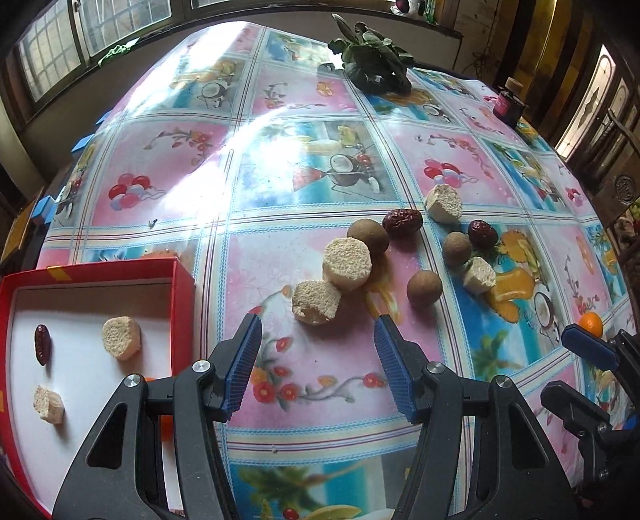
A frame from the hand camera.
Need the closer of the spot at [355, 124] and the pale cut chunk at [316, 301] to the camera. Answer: the pale cut chunk at [316, 301]
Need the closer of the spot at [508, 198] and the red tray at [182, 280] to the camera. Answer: the red tray at [182, 280]
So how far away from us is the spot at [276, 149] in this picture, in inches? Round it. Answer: 8 in
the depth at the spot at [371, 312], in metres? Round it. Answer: 0.14 m
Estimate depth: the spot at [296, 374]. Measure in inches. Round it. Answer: 5 in
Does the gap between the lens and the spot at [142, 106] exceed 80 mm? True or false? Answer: true
